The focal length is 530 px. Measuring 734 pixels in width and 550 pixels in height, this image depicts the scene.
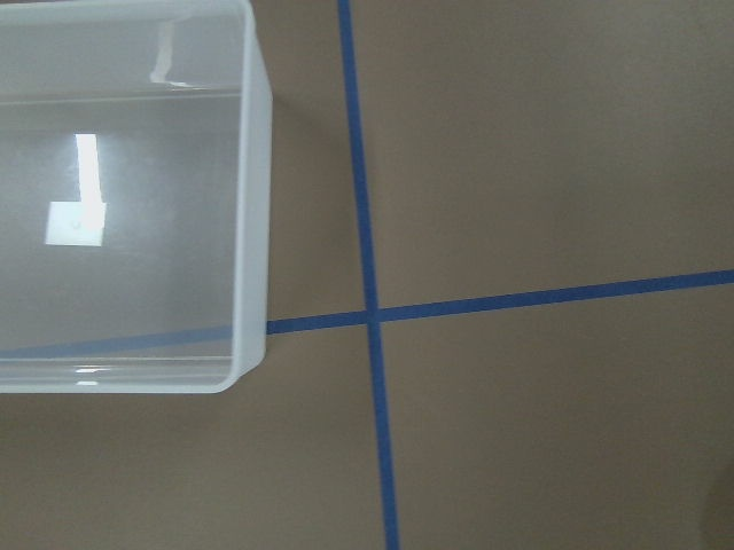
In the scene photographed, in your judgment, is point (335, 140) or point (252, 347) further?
point (335, 140)

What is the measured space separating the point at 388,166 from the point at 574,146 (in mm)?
144

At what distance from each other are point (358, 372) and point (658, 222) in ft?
0.832

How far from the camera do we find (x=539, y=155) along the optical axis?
1.353 feet

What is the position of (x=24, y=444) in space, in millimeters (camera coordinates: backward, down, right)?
(-397, 124, -256)

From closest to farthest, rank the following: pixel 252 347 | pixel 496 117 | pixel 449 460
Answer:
1. pixel 252 347
2. pixel 449 460
3. pixel 496 117

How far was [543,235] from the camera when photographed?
0.405 m

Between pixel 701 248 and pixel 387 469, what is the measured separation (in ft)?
0.941

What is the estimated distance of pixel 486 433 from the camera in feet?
1.273

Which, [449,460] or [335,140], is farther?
[335,140]

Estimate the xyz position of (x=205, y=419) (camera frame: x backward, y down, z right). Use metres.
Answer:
(-0.395, 0.105, -0.120)

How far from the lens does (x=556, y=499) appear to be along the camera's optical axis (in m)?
0.381

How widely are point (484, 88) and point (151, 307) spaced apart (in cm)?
30.9

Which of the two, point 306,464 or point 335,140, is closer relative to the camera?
point 306,464

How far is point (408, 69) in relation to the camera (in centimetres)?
42.5

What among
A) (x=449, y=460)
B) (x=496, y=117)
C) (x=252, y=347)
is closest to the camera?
(x=252, y=347)

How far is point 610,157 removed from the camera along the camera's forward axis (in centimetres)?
41.0

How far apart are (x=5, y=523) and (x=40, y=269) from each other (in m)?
0.189

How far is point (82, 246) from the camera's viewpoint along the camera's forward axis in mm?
414

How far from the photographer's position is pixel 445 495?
0.384 metres

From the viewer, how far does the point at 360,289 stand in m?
0.404

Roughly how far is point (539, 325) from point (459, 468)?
0.119m

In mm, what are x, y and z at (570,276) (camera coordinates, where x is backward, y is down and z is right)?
(-400, -1, 152)
